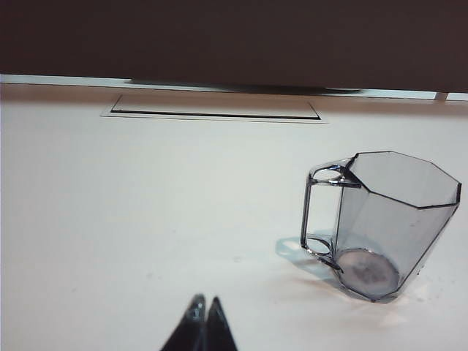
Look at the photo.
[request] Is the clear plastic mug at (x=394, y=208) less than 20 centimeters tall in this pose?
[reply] yes
